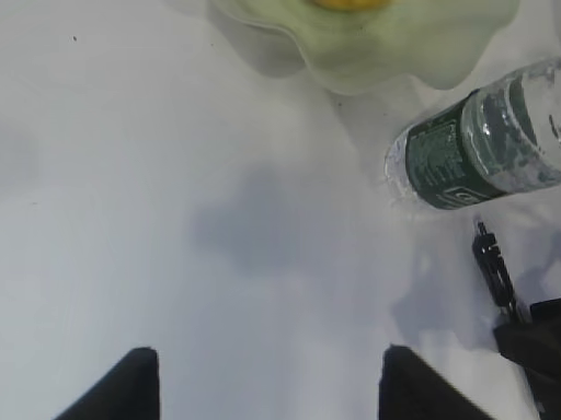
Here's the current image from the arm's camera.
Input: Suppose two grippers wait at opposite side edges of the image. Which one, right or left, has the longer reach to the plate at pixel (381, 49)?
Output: left
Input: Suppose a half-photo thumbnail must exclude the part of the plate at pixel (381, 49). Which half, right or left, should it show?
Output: left
